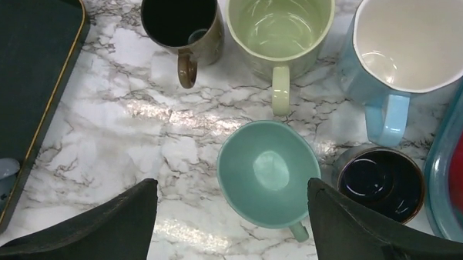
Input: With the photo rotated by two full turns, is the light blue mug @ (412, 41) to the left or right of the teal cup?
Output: right
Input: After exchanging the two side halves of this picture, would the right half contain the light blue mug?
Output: no
